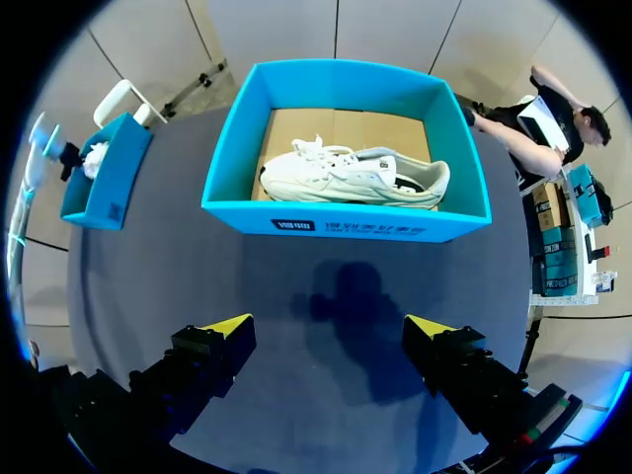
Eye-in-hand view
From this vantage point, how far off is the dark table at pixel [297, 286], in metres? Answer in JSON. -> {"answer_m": 0.33}
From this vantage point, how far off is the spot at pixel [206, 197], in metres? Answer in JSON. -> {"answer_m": 0.21}
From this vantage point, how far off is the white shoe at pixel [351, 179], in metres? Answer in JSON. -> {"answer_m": 0.26}
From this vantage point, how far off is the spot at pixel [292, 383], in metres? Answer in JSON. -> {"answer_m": 0.30}
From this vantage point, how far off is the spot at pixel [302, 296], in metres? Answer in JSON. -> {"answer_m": 0.33}
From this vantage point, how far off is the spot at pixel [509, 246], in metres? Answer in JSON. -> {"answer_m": 0.36}
